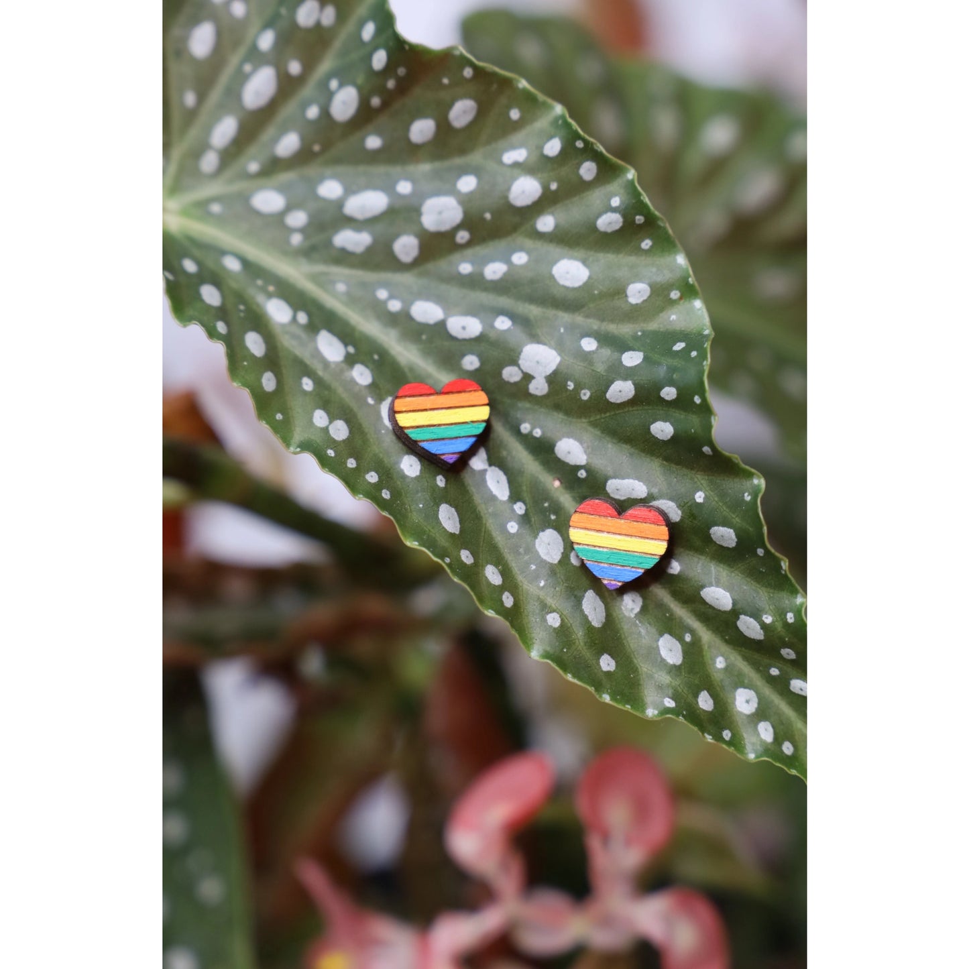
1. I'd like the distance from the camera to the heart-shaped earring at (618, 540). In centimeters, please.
16.8 cm
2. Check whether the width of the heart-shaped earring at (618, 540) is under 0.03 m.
yes
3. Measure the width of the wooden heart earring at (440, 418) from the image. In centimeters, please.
1.2 cm
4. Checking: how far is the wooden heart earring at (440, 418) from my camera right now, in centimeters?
17.3 cm
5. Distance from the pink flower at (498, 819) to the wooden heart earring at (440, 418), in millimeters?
62 mm
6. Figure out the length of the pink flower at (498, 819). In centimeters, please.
1.9 cm
